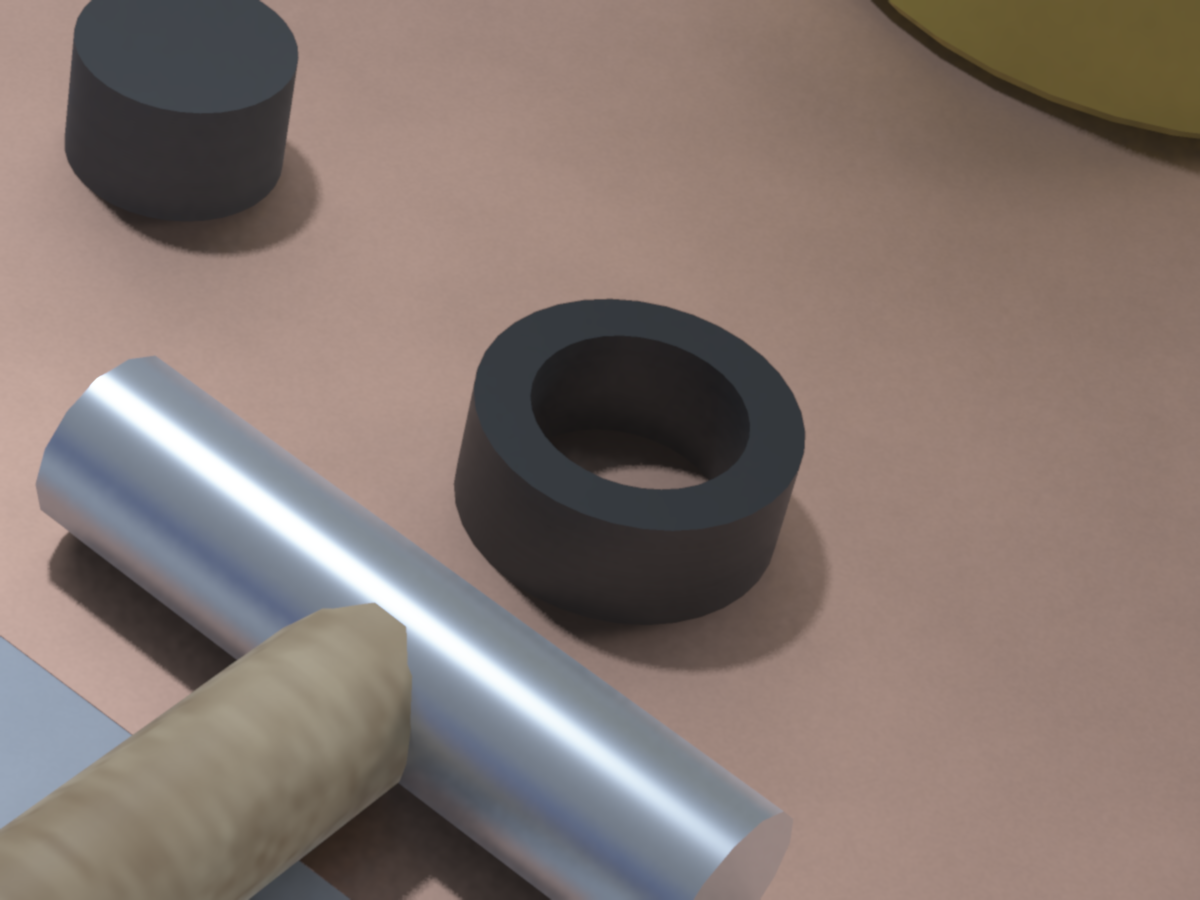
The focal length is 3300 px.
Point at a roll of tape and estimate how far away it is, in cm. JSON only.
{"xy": [605, 523], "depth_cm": 45.4}
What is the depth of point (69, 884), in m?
0.385
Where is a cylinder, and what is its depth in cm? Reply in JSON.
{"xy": [180, 104], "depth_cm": 50.0}
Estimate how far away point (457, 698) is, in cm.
41.9
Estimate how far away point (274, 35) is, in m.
0.517
